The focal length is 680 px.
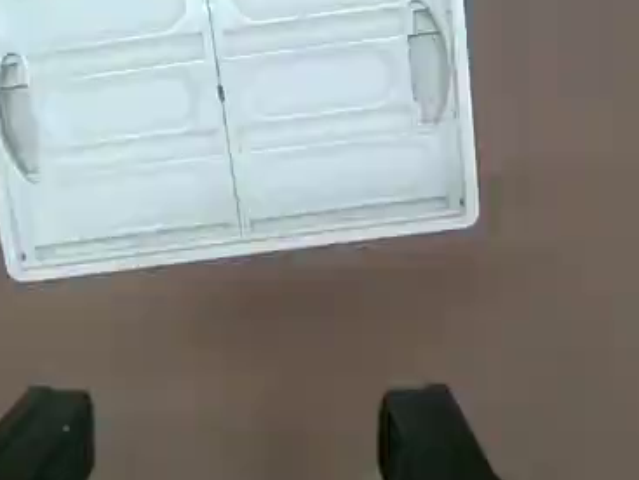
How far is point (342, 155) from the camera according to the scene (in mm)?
582

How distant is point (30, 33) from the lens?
0.540 meters

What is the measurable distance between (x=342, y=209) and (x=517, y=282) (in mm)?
190

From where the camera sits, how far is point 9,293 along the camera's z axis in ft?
2.061

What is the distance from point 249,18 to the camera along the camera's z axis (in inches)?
21.53

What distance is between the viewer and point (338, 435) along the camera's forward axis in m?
0.686

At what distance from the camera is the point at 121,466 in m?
0.684

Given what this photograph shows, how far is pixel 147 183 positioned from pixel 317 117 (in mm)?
159

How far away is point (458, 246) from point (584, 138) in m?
0.149

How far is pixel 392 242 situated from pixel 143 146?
243mm

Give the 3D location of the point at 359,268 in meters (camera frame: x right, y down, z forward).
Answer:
(0.037, 0.026, 0.640)

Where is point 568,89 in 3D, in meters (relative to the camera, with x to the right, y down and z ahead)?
(0.222, -0.136, 0.605)

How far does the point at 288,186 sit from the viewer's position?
1.923 feet

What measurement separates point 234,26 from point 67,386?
382 millimetres

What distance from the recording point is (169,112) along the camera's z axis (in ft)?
1.850

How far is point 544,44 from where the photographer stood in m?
0.593

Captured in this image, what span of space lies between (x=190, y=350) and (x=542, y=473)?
37.7 centimetres

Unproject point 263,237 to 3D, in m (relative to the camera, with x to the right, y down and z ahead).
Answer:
(-0.049, -0.003, 0.585)
